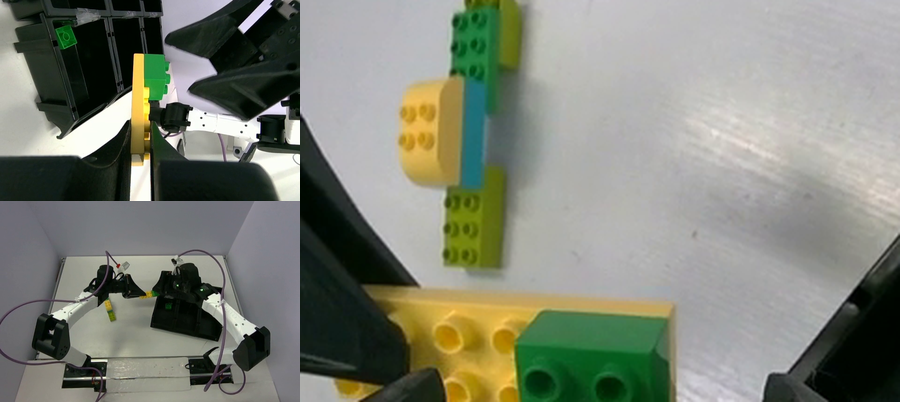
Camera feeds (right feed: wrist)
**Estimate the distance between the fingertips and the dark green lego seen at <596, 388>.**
8 millimeters

